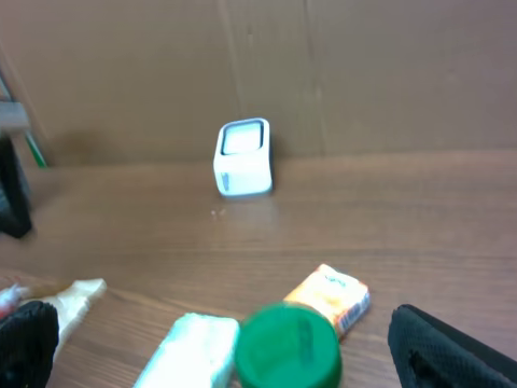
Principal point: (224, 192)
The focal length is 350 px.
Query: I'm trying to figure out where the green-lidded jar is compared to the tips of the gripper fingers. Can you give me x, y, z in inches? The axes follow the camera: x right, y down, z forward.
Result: (1.5, 2.4, 4.3)
